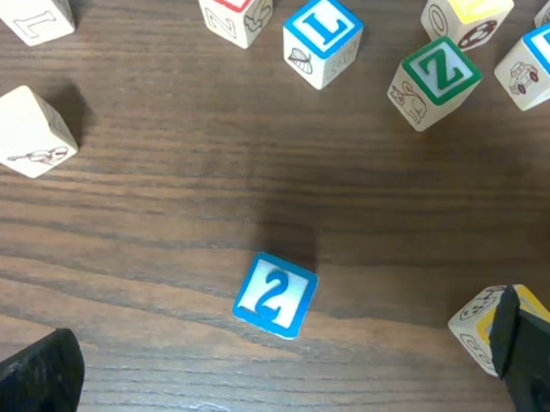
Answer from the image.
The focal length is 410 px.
Which way across the photo must the block at (323, 32) be dragged so that it reaches the yellow-topped cube at (468, 6)? Answer right or left.
=> right
Is the block at (323, 32) narrow enough to grasp if the fingers open to 1.7 cm?
=> no
